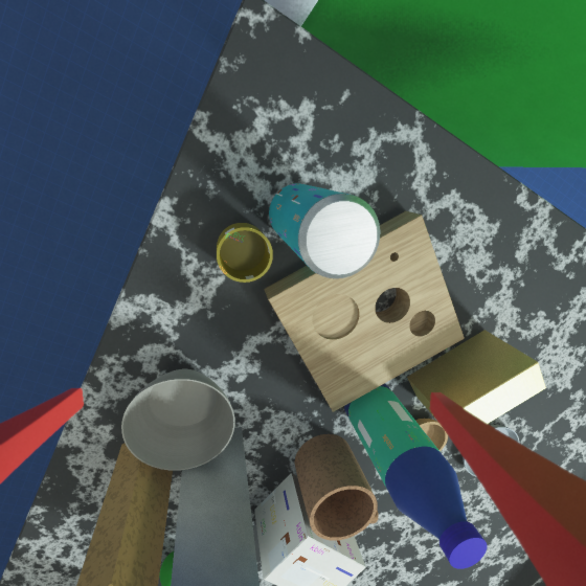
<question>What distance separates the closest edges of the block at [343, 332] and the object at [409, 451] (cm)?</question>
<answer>0.7 cm</answer>
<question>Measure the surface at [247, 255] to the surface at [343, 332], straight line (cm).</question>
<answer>12.2 cm</answer>
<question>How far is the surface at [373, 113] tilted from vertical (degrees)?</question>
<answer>90 deg</answer>
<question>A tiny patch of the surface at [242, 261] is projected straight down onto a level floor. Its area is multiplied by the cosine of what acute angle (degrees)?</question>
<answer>0 deg</answer>
